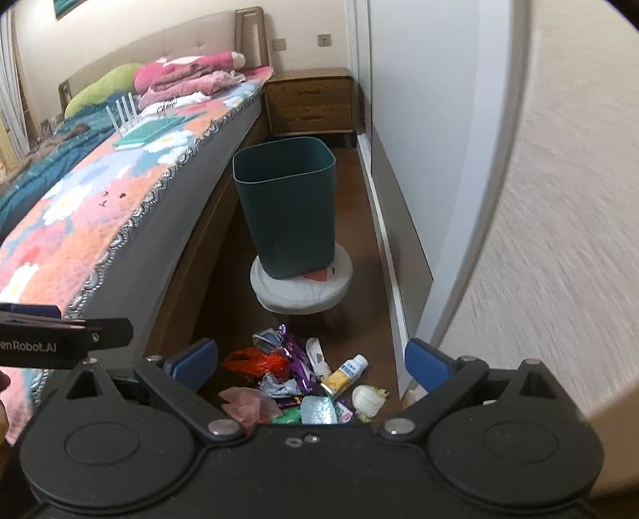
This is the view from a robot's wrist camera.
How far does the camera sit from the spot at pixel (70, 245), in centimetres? The depth is 43.0 cm.
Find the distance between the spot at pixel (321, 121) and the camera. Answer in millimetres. 1526 mm.
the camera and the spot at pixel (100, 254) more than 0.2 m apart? Yep
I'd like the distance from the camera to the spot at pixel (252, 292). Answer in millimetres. Around 963 mm.
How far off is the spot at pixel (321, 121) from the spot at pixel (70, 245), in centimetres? About 144.9 cm apart.
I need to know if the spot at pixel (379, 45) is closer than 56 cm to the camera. Nope
